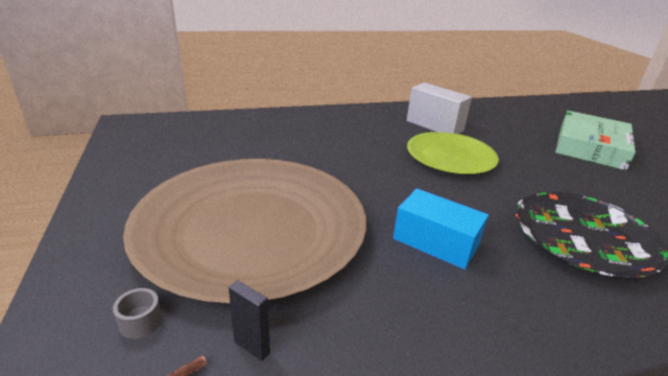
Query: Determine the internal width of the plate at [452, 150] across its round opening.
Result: 121 millimeters
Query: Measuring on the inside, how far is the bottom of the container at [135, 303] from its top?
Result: 18 millimeters
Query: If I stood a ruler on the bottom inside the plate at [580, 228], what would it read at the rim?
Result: 12 millimeters
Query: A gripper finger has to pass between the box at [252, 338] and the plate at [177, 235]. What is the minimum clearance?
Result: 14 millimeters
